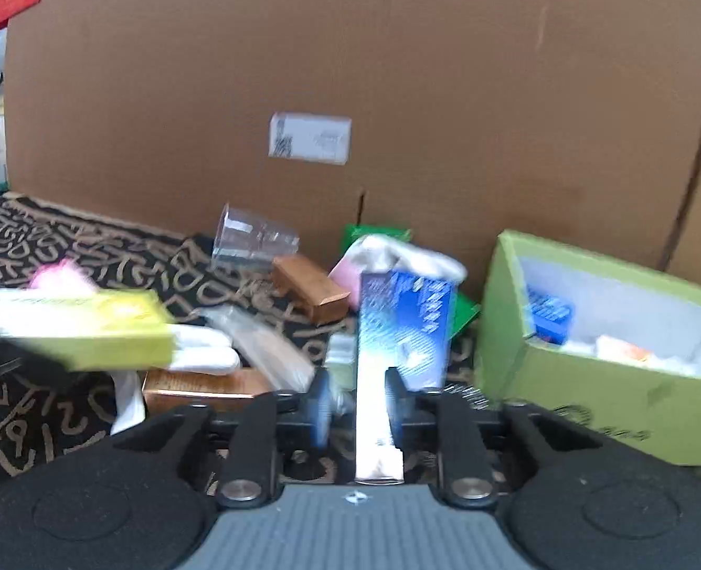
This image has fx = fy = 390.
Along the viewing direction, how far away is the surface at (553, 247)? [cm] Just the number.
30.0
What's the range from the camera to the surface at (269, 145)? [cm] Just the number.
35.7
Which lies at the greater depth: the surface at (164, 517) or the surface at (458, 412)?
surface at (458, 412)
